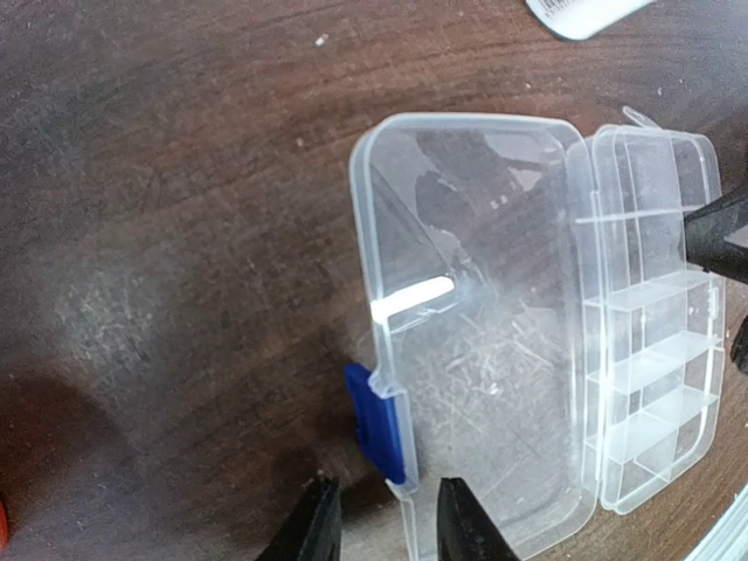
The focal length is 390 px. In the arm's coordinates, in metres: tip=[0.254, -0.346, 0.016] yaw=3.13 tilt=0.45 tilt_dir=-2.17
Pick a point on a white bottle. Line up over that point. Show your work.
White bottle: at (575, 20)
Going straight down, the gripper lands at: (381, 482)
Gap right in the image ≈ 0.057 m
Gap up in the image ≈ 0.137 m
Image right, in the arm's axes = (cos(yaw), sin(yaw)) = (cos(3.13), sin(3.13)) = (-1.000, 0.012)
Image up, in the arm's axes = (-sin(yaw), cos(yaw)) = (-0.012, -1.000)
Move = gap right × image right + gap up × image up = 0.057 × (-1.000, 0.012) + 0.137 × (-0.012, -1.000) = (-0.059, -0.136) m
New position = tip + move = (0.254, -0.346) + (-0.059, -0.136) = (0.195, -0.482) m
Distance to move = √((-0.059)² + (-0.136)²) = 0.148 m
Already lined up (within 0.02 m)? 0.148 ≥ 0.02, so no
